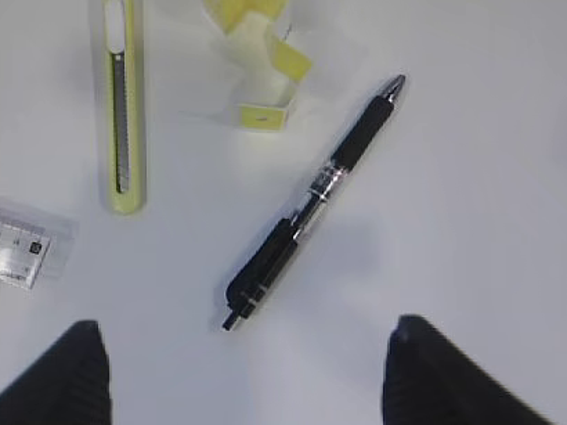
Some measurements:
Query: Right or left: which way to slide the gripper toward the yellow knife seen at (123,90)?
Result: left
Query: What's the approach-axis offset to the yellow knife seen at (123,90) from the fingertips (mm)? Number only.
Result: 233
